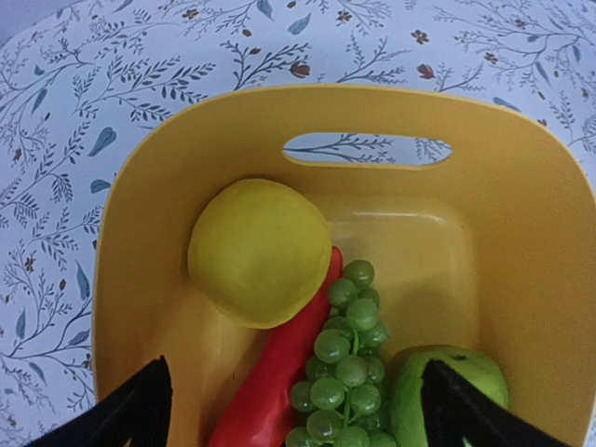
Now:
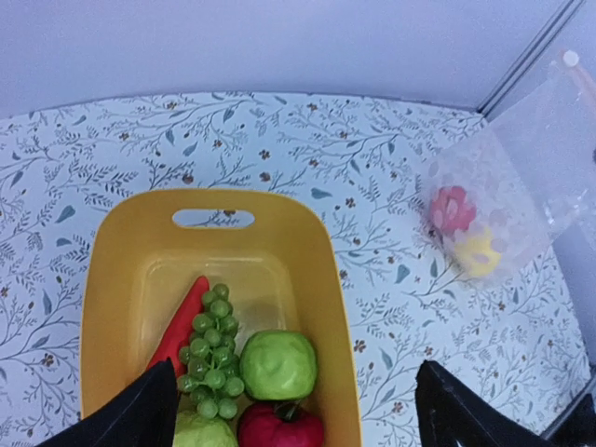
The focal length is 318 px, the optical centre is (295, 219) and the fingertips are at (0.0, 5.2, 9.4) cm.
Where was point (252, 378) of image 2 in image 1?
[411, 436]
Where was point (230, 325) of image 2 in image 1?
[377, 339]
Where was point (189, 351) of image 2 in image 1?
[310, 399]
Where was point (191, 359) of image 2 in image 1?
[313, 412]
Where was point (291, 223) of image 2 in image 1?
[516, 164]
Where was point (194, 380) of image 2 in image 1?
[315, 440]
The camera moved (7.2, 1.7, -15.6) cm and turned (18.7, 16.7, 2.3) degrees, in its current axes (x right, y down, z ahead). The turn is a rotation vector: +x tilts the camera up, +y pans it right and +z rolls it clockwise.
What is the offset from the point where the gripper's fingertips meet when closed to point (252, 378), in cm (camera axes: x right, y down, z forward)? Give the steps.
Match in image 1: (411, 436)
Lens distortion: too large to triangulate
Estimated depth ~ 25.4 cm
Right of the camera ~ -3.7 cm
Down from the camera ~ 14.0 cm
From the fingertips = (right, down, depth) - fingertips = (-3.7, 14.0, 25.4) - (0.0, 5.2, 9.4) = (-3.7, 8.8, 16.0) cm
Between the fingers? no
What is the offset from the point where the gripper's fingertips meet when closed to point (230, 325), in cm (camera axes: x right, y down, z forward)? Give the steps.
Match in image 1: (377, 339)
Lens distortion: small
Corrected for the turn = (377, 339) rotated by (-18.7, -16.7, -2.3) degrees = (296, 470)
Disparity in y = 470 - 325 = 145 px
Pixels from centre = 470 - 219 = 251 px
Depth = (focal length * move down - pixels from centre * move ahead) / disparity = (318 * 1.7 - 251 * (-15.6)) / 145 = (540.6 - (-3915.6)) / 145 = 4456.2 / 145 = 30.7 cm
Right of the camera ~ -6.6 cm
Down from the camera ~ 10.8 cm
From the fingertips = (right, down, depth) - fingertips = (-6.6, 10.8, 30.7) - (0.0, 5.2, 9.4) = (-6.6, 5.6, 21.3) cm
Between the fingers? no
